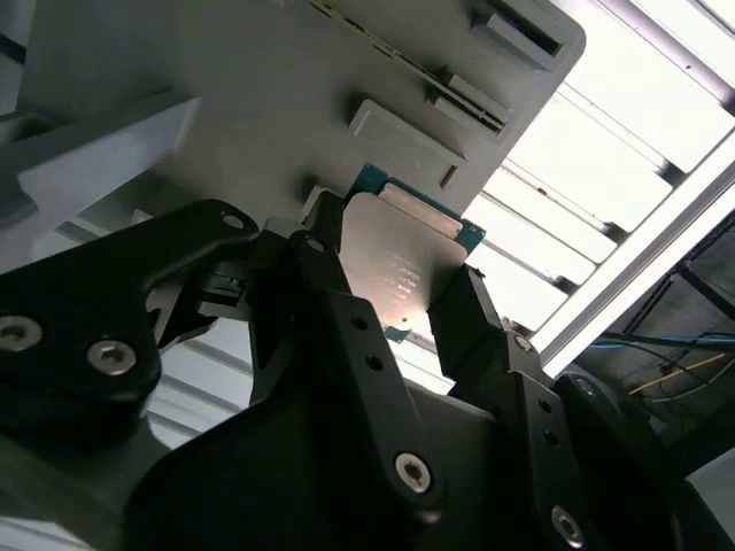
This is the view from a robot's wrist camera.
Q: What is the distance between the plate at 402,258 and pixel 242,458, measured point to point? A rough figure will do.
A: Approximately 91mm.
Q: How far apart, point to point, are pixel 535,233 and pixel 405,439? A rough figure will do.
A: Close to 212mm.
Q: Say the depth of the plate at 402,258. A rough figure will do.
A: Somewhere near 143mm.
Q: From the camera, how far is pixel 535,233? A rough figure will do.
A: Around 253mm.
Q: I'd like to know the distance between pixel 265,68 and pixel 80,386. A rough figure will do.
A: Roughly 186mm in a straight line.
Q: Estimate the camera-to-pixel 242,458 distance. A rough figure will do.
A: Its depth is about 62mm.
